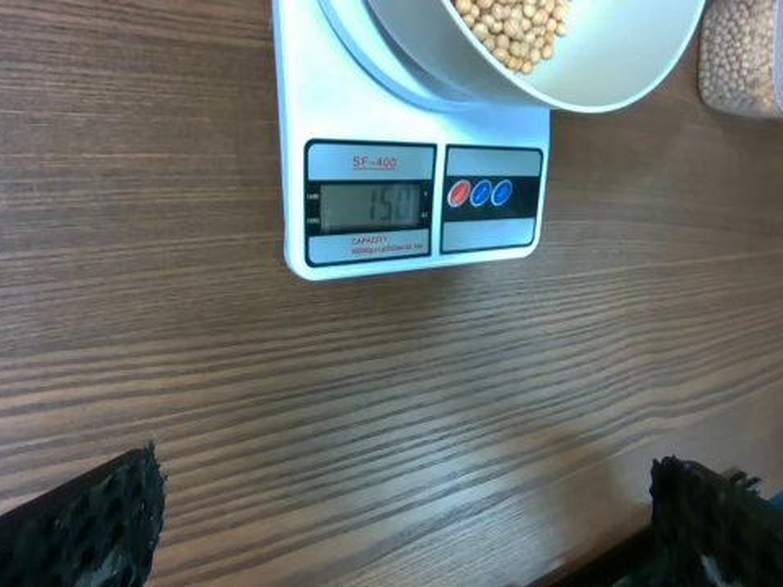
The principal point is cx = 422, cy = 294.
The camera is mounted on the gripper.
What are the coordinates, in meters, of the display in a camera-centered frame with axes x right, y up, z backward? -0.026, 0.041, -0.242
